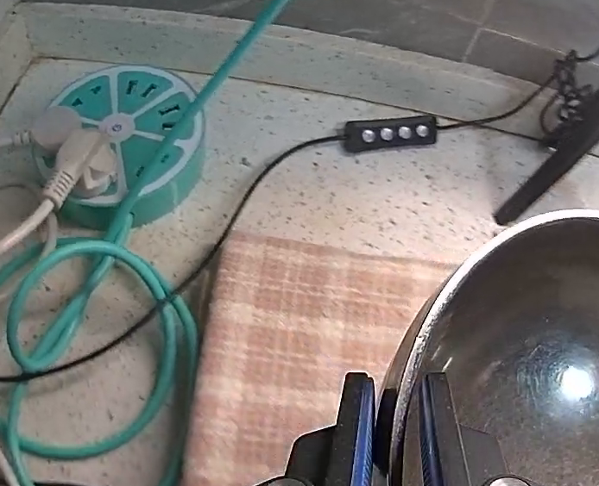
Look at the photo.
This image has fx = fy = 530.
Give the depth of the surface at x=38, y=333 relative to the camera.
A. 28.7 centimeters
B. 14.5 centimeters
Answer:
A
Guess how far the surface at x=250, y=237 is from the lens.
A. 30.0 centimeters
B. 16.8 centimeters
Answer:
A
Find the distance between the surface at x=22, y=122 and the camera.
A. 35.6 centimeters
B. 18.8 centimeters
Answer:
A
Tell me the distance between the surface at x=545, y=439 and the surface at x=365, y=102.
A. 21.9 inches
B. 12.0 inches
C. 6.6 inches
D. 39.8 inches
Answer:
B
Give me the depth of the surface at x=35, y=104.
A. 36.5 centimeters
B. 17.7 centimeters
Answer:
A
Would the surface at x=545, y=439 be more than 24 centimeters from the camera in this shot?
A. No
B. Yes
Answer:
A
